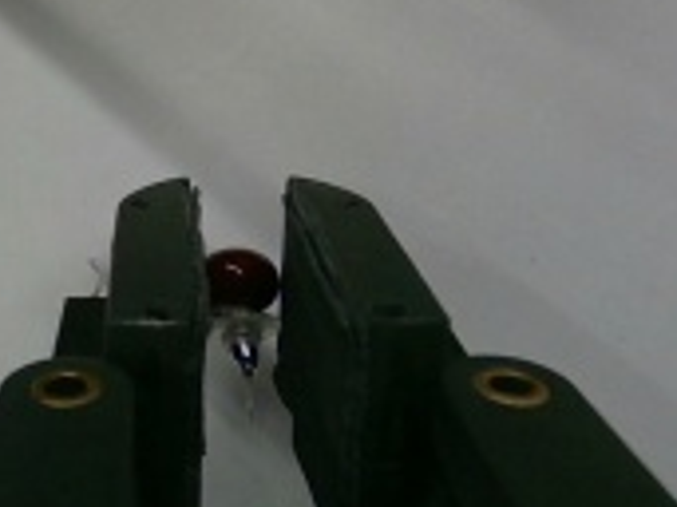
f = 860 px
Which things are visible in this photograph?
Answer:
The photograph shows two dark gripper jaws, a small dark red bead-like object with a clear and shiny part beside it, and a pale background surface.
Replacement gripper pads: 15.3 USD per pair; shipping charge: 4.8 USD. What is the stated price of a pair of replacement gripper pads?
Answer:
The stated price is 15.3 USD per pair.
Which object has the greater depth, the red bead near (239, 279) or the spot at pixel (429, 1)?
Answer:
Of the pair the red bead near (239, 279) and the spot at pixel (429, 1), the one farther out is the spot at pixel (429, 1).
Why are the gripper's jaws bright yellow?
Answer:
The gripper's jaws are not bright yellow; they are a dark, blackish green.
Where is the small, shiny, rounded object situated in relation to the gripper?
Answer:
It is between the two jaws of the gripper.
